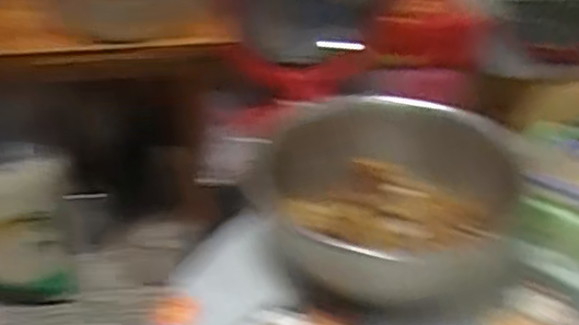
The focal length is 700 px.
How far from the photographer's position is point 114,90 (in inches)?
52.55

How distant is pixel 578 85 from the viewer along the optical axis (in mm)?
1950

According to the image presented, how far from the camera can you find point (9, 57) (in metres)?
1.093

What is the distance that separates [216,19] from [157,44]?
117 millimetres

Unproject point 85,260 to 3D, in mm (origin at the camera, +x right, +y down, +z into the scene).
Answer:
(-460, 222, 1567)

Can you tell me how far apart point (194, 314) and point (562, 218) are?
45.7 centimetres

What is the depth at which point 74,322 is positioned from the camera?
150.6 cm

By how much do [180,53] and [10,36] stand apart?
0.290 meters

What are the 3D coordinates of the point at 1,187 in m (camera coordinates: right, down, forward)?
(-0.553, 0.048, 1.334)

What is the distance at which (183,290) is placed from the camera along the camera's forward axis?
84.4cm

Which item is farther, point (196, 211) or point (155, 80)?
point (196, 211)

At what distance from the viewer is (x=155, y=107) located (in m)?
1.389

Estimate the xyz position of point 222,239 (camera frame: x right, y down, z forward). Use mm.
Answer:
(-81, 93, 849)

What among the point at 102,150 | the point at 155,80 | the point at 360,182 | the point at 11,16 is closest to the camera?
the point at 360,182

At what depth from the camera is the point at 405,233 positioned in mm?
891

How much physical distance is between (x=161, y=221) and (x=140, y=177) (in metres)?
0.131

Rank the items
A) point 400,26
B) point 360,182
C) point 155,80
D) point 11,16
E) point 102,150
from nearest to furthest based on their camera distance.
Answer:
point 360,182 → point 11,16 → point 155,80 → point 102,150 → point 400,26

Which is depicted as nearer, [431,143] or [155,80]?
[431,143]

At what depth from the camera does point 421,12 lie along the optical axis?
1.774 metres

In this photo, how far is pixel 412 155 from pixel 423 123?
2.84 inches

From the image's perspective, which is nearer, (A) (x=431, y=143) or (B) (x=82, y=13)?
(A) (x=431, y=143)

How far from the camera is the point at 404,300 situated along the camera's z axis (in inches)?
31.36

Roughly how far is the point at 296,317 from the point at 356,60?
3.194 feet
